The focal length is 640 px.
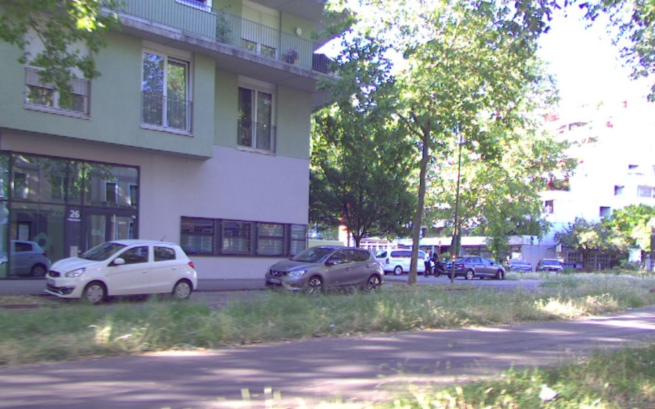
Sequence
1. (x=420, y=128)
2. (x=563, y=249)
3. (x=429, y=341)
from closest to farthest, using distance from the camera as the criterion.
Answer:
(x=429, y=341)
(x=420, y=128)
(x=563, y=249)

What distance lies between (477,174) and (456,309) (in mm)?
40834

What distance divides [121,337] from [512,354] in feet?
15.7

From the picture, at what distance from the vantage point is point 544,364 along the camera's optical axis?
7.14 meters

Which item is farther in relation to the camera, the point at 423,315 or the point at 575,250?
the point at 575,250

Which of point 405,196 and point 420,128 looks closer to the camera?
point 420,128

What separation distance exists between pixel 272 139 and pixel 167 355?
20103 mm

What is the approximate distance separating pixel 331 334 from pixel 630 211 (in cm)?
8248

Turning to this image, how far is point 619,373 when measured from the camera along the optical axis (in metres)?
7.20

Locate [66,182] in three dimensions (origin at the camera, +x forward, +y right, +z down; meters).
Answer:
(19.76, -8.30, -0.69)

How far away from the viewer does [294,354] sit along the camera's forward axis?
7289 millimetres

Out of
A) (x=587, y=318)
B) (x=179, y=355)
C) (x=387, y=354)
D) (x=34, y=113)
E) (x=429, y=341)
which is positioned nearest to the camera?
(x=179, y=355)

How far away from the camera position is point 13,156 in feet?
70.9

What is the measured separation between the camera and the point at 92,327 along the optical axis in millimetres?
7487

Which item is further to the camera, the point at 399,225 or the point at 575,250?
the point at 575,250

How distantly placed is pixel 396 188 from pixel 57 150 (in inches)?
689

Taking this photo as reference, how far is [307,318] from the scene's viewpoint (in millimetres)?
9445

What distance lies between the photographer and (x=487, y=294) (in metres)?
15.1

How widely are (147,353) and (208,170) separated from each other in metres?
17.4

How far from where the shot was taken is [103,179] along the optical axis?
920 inches

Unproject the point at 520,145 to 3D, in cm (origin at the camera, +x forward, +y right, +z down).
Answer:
(4939, 1417, -411)

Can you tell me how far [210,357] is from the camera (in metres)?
6.79

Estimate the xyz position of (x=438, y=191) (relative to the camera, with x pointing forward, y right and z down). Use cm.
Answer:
(5399, 902, -91)
